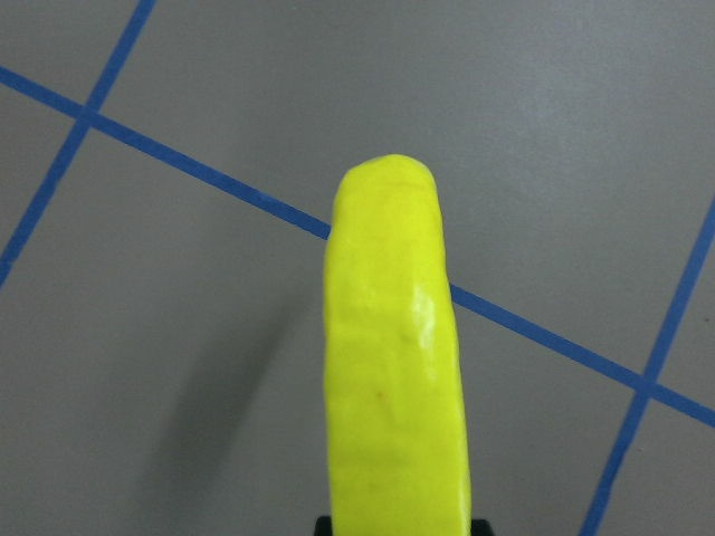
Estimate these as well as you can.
Could you estimate how far pixel (190, 72) is from the camera? Roughly is fine. Answer: ~337 millimetres.
depth from camera for pixel (200, 57)
Roughly is fine. Answer: ~338 millimetres.
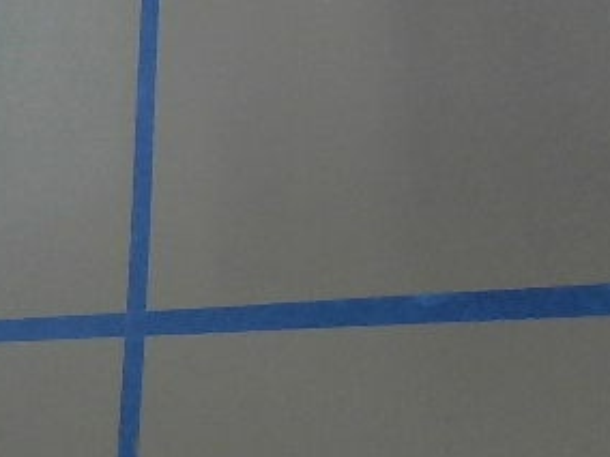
Could you estimate how far pixel (147, 432) is from the camera? Roughly is fine. Answer: ~375 millimetres.
depth from camera for pixel (520, 125)
Roughly is fine. Answer: ~335 millimetres.
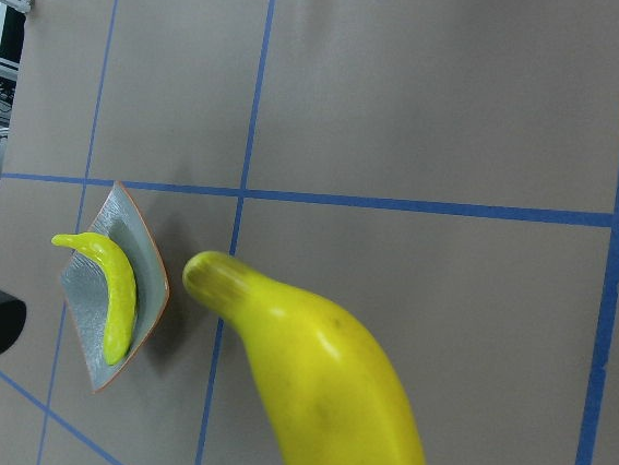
Could you estimate how far pixel (12, 392) is from the camera? Roughly is fine. Answer: ~957 millimetres.
depth from camera for pixel (258, 161)
Roughly is fine. Answer: ~599 millimetres.
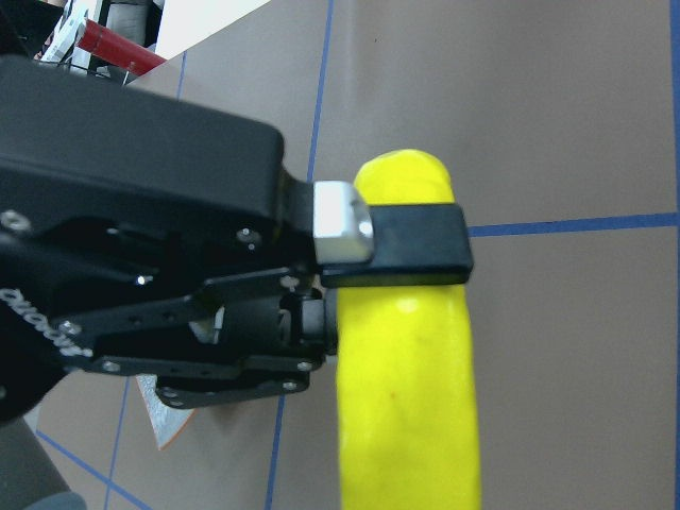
Could you estimate how far pixel (278, 61) is from the camera? Roughly is fine. Answer: ~726 millimetres.
depth from camera for pixel (138, 404)
Roughly is fine. Answer: ~807 millimetres.
